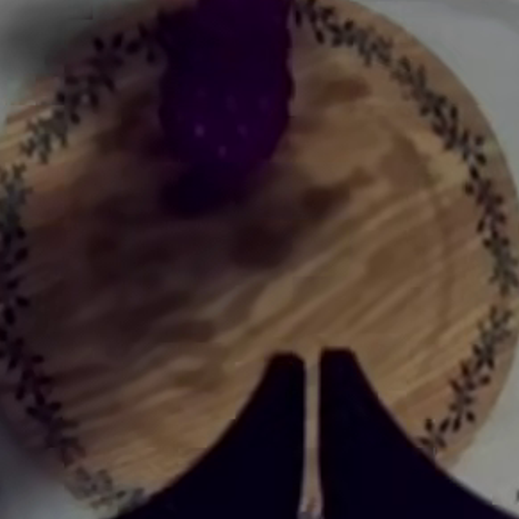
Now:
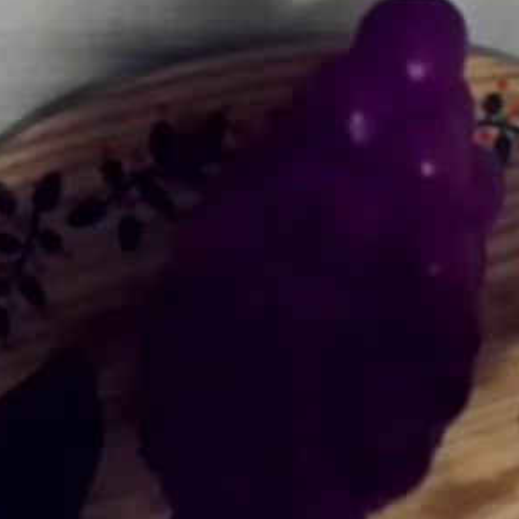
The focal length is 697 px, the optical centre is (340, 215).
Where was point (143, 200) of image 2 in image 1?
[156, 42]
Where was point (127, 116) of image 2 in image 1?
[149, 11]
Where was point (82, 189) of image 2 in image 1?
[131, 38]
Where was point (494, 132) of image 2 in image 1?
[294, 9]
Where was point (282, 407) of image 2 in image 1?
[219, 62]
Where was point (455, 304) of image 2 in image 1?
[274, 27]
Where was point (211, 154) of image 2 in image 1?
[182, 23]
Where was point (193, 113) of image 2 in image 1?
[175, 8]
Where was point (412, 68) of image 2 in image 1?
out of view
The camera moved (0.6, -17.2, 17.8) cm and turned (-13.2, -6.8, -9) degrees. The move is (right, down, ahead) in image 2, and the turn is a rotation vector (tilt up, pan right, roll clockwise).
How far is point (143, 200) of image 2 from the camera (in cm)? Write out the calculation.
Match in image 1: (156, 42)
Lens distortion: too large to triangulate
Estimated depth ~ 13.9 cm
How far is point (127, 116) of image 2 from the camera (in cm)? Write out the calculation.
Match in image 1: (149, 11)
Lens distortion: too large to triangulate
Estimated depth ~ 13.4 cm
